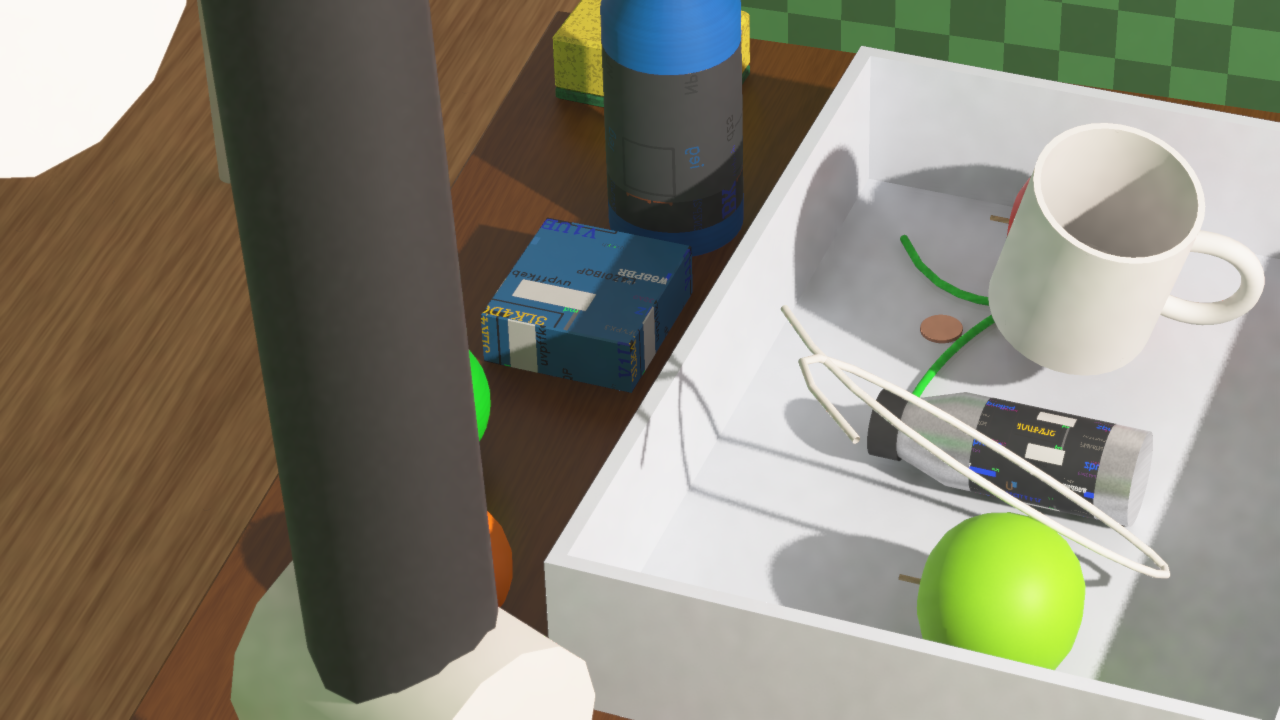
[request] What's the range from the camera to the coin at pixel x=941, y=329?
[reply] Approx. 1.60 meters
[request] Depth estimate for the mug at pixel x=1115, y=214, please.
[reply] Approx. 1.53 meters
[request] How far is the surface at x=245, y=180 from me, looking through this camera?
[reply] Approx. 1.06 meters
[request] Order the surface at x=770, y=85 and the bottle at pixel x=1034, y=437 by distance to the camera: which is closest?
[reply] The bottle at pixel x=1034, y=437
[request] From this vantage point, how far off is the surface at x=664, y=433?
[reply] Approx. 1.46 meters
